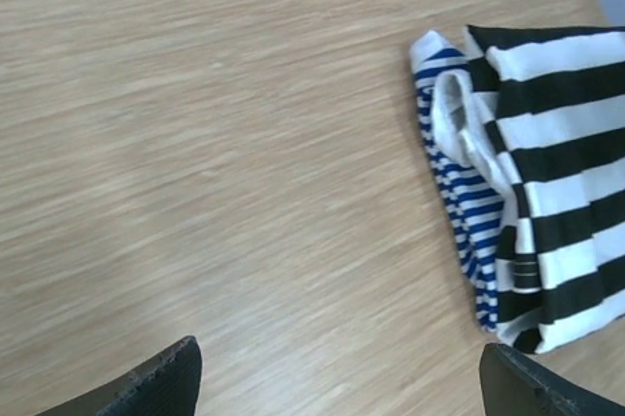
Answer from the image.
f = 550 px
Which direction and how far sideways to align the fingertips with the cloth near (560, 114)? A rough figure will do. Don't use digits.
Five inches to the right.

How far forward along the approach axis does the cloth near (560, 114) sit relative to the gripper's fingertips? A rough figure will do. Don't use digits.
Seven inches.

